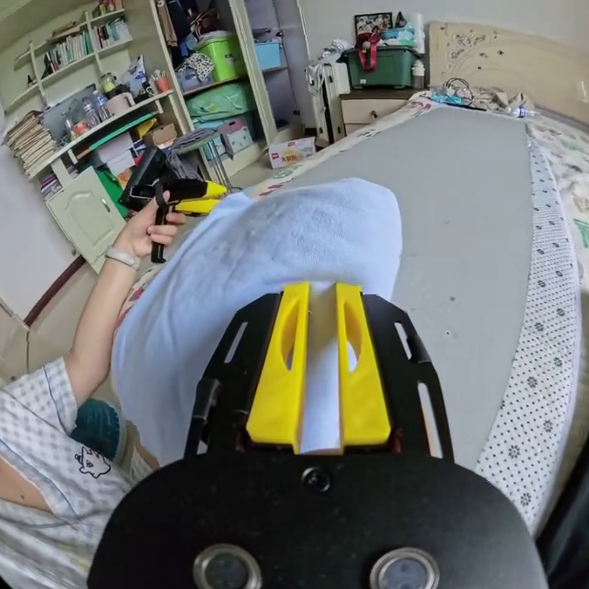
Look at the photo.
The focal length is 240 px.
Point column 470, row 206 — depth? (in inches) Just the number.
13.5
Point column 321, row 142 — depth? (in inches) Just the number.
84.8
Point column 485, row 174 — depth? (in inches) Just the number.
16.5
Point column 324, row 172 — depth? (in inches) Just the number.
21.7
